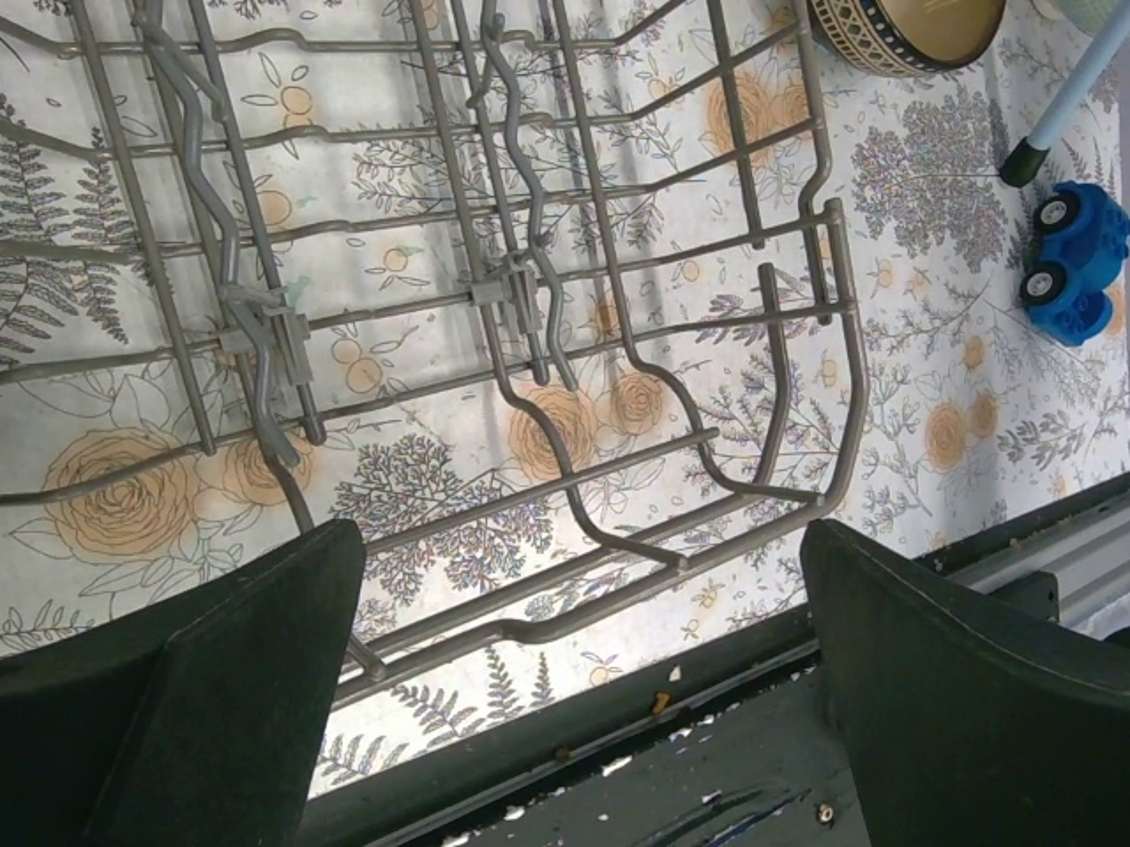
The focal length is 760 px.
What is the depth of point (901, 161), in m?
0.410
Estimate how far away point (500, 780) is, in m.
0.299
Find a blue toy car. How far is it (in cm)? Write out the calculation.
Position in the image: (1084, 228)
Endpoints: (1059, 341), (1091, 184)
Size in the image = √((1091 - 1059)² + (341 - 184)²) = 160 px
Real size ≈ 9.9 cm
Distance from the camera = focal length × real size / size in the image = 760 × 9.9 / 160 = 47.0 cm
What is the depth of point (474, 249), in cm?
27.0
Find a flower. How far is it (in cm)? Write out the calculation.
Position in the image: (943, 422)
Endpoints: (945, 403), (945, 470)
Size in the image = 470 - 403 = 67 px
Real size ≈ 3.9 cm
Distance from the camera = focal length × real size / size in the image = 760 × 3.9 / 67 = 44.2 cm
